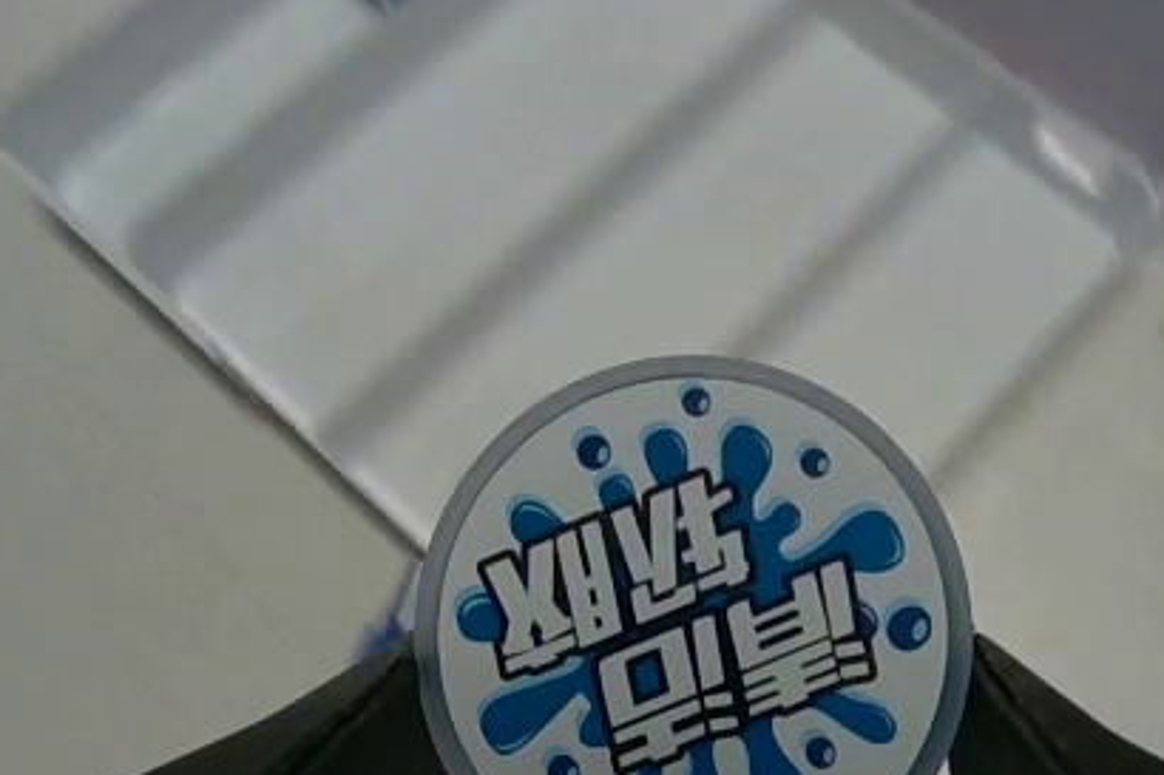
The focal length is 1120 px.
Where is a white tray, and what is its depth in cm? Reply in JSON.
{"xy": [645, 126], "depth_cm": 41.9}
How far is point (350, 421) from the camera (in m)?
0.389
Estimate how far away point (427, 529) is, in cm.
37.8
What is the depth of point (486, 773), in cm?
12.4
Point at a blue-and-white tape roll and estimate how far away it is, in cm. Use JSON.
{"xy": [696, 608], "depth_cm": 12.4}
